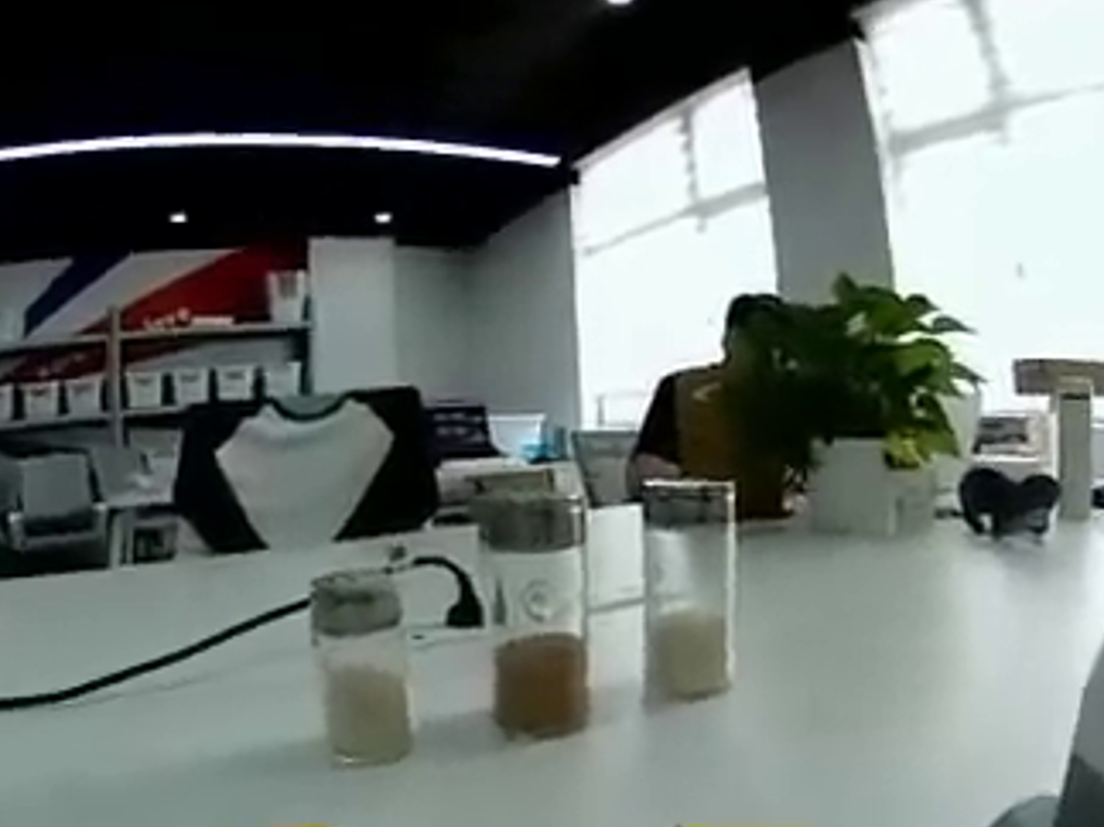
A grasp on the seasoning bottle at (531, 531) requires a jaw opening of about 4.7 centimetres.
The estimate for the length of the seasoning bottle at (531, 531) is 12.4 centimetres.
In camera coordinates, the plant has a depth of 90.4 centimetres.
